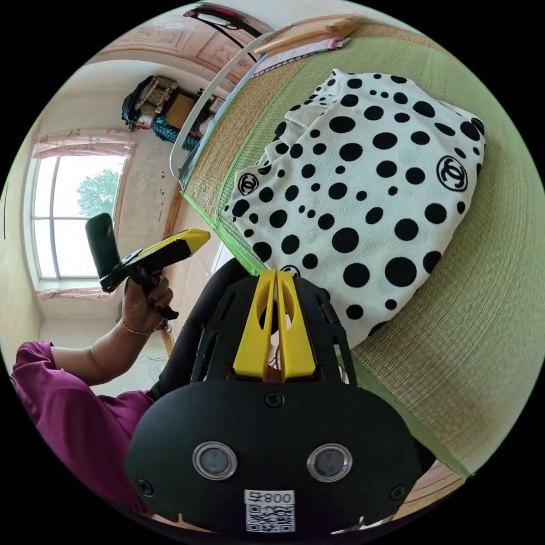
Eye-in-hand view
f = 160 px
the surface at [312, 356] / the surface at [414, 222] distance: 14 centimeters
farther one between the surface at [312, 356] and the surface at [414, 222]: the surface at [414, 222]
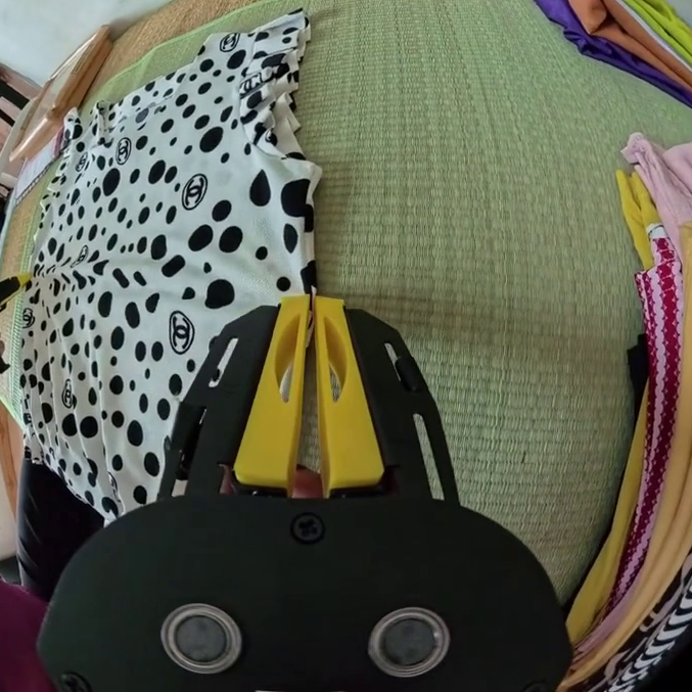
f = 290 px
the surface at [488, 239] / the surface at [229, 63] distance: 34 centimeters
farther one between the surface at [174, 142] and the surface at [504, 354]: the surface at [174, 142]
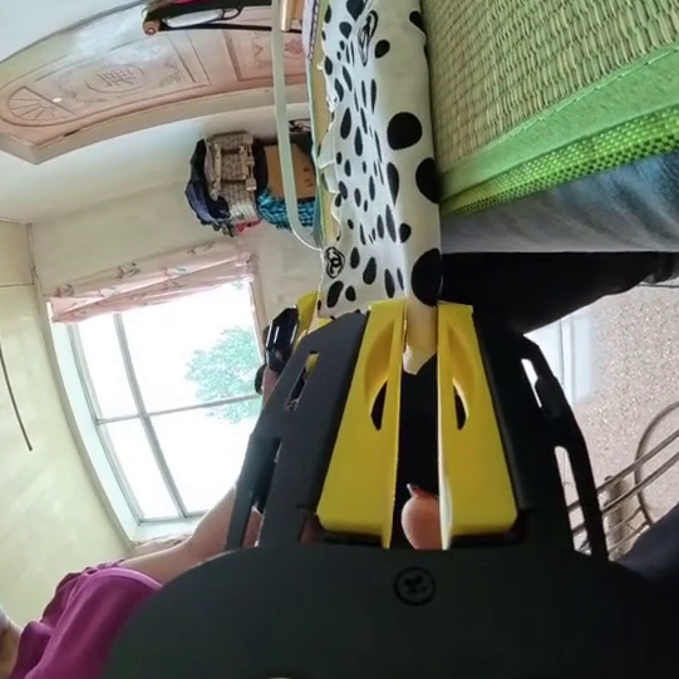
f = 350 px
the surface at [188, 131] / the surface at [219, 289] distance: 143 centimeters
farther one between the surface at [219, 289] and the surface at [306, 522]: the surface at [219, 289]
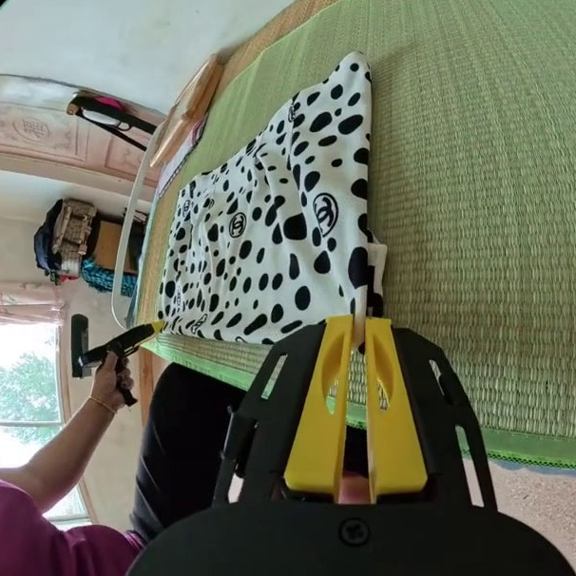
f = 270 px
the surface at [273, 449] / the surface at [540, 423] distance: 14 centimeters
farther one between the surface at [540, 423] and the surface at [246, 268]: the surface at [246, 268]
